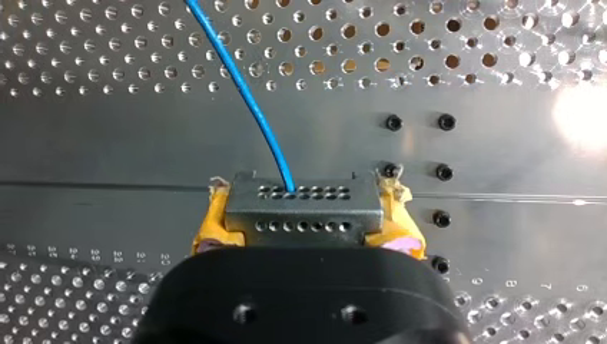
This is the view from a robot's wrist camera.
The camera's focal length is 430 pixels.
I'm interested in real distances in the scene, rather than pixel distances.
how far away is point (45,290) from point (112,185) 11.9 centimeters
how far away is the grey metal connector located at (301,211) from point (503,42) 19.0 centimeters
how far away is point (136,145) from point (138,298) 12.2 centimeters
